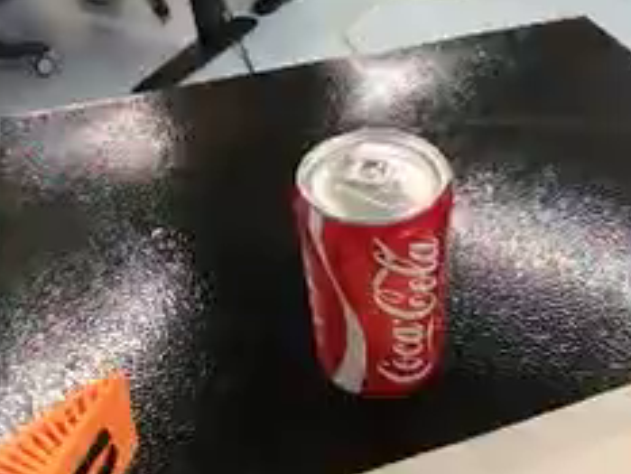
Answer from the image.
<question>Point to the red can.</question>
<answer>(375, 266)</answer>
